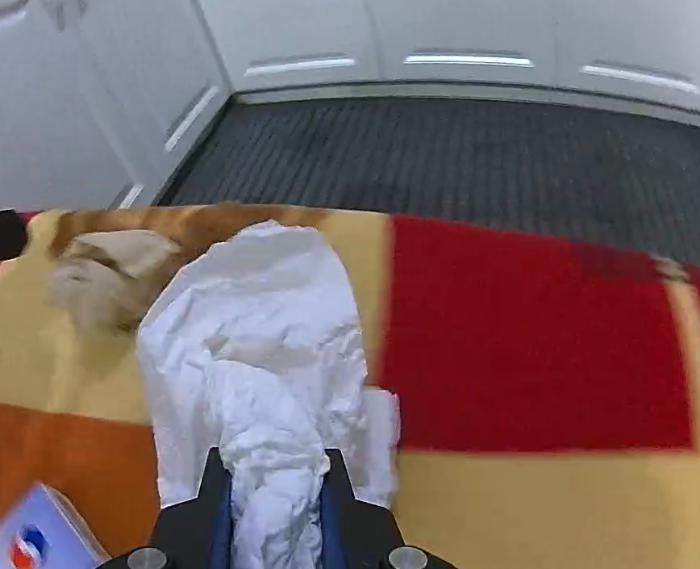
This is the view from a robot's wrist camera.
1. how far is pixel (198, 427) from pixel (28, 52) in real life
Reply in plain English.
895 mm or so.
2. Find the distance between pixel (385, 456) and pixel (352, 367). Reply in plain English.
Estimated: 32 mm.
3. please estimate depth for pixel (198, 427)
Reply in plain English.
Maybe 116 mm.
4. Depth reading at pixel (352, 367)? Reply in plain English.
I'd say 129 mm.
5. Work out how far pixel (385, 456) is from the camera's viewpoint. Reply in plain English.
Maybe 140 mm.
